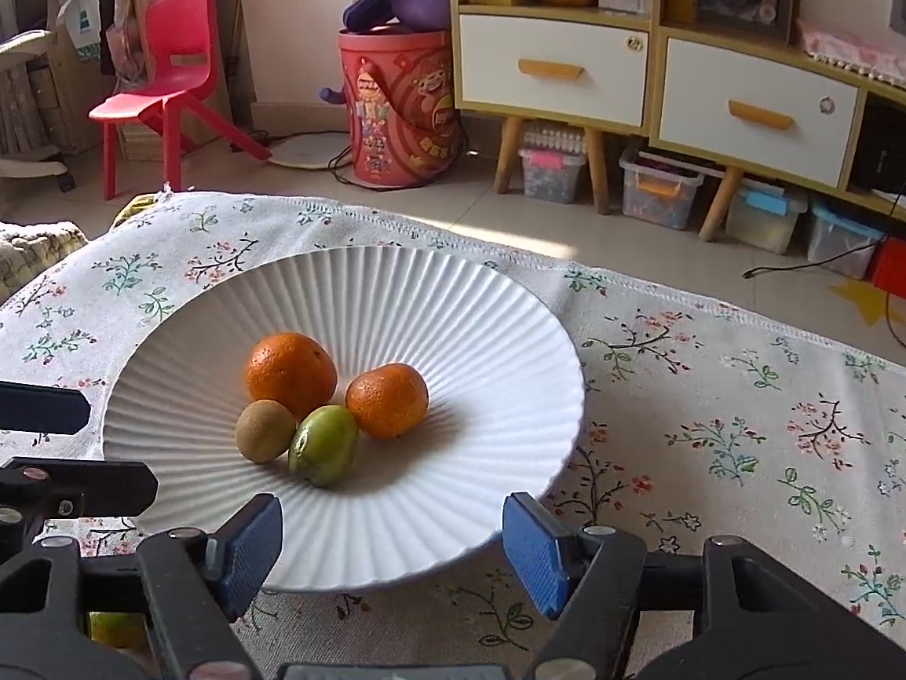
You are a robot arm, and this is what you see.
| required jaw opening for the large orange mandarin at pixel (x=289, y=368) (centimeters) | 4.1 |
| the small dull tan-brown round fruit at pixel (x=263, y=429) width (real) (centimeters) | 2.4 |
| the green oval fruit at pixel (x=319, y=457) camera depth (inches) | 9.1 |
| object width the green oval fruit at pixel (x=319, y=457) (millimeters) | 25 |
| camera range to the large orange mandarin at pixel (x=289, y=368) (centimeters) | 25.2 |
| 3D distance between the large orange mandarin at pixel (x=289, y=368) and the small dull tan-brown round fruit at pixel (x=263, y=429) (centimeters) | 3.0 |
